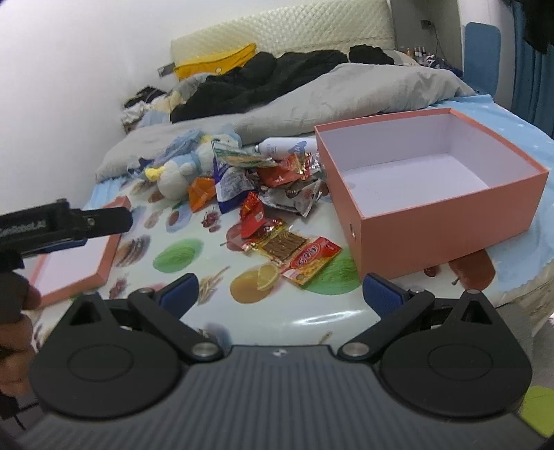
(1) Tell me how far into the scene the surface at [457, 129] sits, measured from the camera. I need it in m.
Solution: roughly 0.46m
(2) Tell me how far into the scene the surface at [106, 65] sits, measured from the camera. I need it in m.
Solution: roughly 1.43m
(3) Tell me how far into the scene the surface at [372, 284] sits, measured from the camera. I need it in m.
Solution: roughly 0.12m
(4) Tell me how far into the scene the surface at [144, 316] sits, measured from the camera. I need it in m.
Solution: roughly 0.07m
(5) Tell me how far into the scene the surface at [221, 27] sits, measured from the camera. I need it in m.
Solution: roughly 1.60m
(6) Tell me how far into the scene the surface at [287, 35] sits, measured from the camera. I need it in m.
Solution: roughly 1.65m
